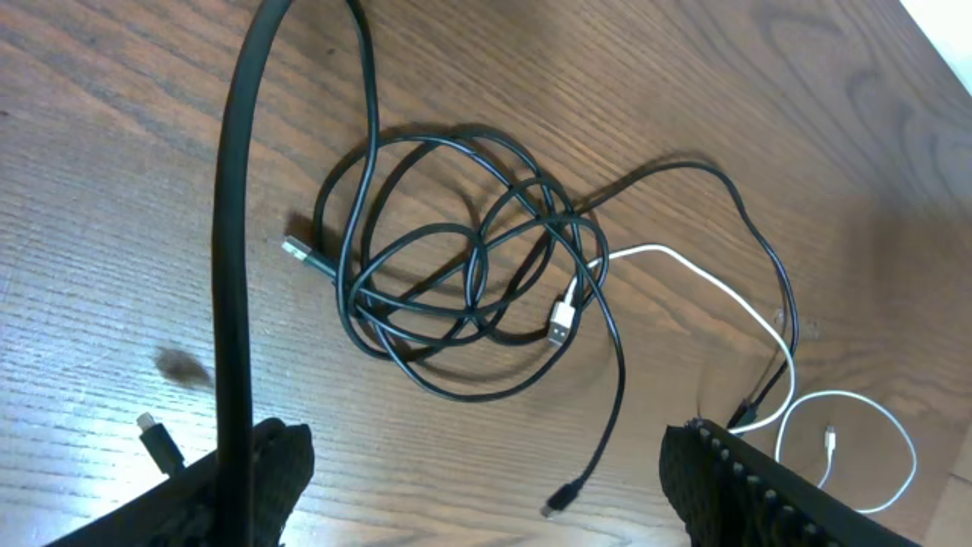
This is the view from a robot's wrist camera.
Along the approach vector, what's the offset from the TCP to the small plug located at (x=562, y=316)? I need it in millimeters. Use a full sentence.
In the pointing direction, the distance still to close between the jaws and the small plug located at (x=562, y=316) is 215 mm.

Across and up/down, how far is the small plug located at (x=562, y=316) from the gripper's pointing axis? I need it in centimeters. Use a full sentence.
Aligning the claw with the small plug located at (x=562, y=316) in the tool frame takes 4.9 cm right and 9.9 cm down.

